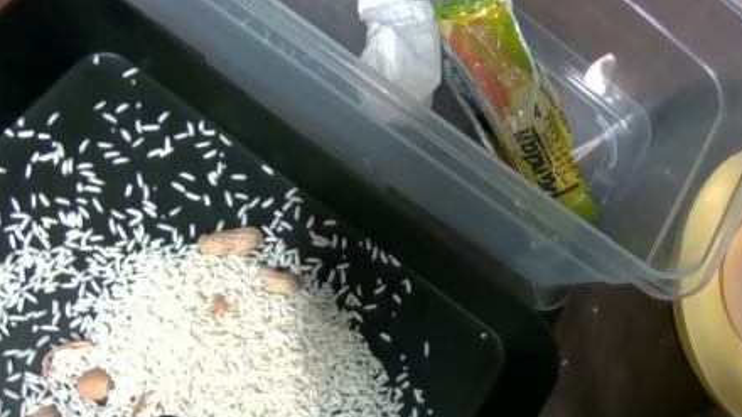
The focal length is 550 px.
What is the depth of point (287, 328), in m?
0.25
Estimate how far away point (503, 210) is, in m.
0.21
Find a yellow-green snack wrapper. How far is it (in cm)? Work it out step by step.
Pixel: (494, 78)
Edges: (478, 129), (555, 91)
Size in the image = √((555 − 478)² + (129 − 91)²) = 86 px
Actual size ≈ 4.5 cm
Distance = focal length × actual size ÷ size in the image = 550 × 4.5 ÷ 86 = 28.8 cm
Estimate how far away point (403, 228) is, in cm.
25.9
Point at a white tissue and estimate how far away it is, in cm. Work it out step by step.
Pixel: (402, 53)
Edges: (368, 27), (433, 14)
Size in the image = √((433 − 368)² + (27 − 14)²) = 66 px
Actual size ≈ 3.2 cm
Distance = focal length × actual size ÷ size in the image = 550 × 3.2 ÷ 66 = 26.7 cm
